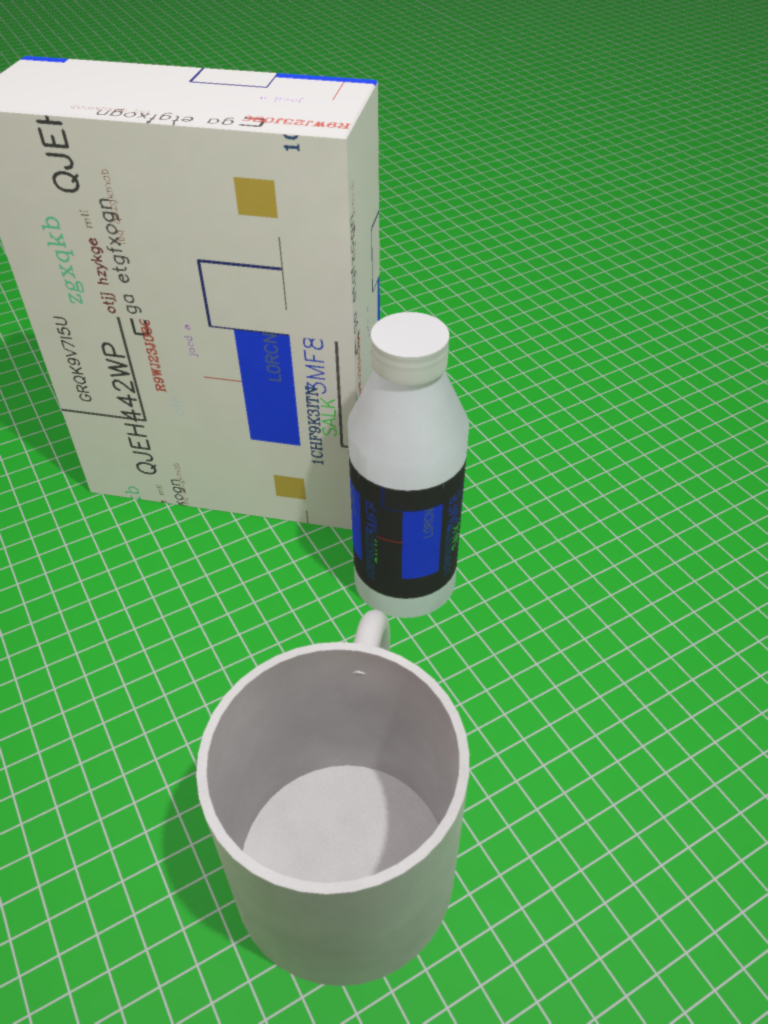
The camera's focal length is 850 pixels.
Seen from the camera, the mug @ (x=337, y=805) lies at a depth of 34 centimeters.
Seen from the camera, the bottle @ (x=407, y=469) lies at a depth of 34 centimeters.
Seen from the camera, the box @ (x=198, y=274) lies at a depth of 36 centimeters.
